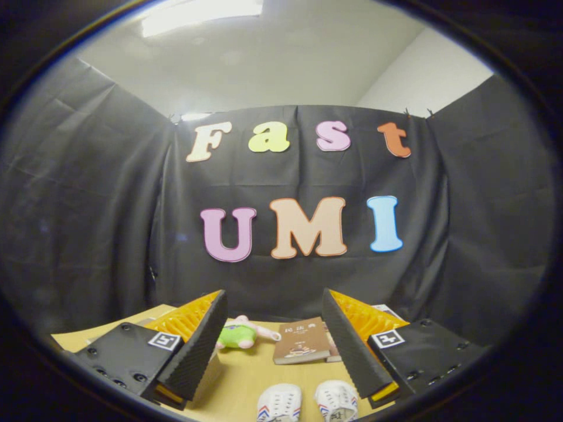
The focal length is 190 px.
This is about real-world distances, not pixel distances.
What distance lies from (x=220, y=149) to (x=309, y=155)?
564mm

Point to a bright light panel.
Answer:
(202, 14)

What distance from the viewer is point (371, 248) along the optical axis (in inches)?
33.88

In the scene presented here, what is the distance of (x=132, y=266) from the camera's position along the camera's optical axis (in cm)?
77.3

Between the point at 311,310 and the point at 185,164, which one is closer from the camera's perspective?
the point at 311,310

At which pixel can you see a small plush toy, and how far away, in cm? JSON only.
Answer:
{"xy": [240, 335], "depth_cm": 46.8}

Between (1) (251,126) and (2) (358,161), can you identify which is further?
(1) (251,126)

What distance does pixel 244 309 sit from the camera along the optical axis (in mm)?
874

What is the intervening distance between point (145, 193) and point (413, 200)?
152.1 cm

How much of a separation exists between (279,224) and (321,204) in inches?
9.44

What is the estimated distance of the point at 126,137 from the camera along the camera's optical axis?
2.479 ft

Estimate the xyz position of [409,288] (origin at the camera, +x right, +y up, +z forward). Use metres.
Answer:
(0.650, -0.439, 0.743)

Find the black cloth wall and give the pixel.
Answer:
(93,199)

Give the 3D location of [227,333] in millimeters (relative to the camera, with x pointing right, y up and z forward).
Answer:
(-170, -441, 473)

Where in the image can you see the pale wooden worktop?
(246, 375)

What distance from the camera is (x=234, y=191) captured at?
41.15 inches

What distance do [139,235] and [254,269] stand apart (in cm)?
68.6

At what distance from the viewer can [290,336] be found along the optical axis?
52.7 centimetres

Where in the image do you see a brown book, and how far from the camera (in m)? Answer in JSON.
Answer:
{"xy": [304, 341], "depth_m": 0.472}

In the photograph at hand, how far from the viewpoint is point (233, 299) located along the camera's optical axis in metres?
0.894

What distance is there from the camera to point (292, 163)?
1045 millimetres
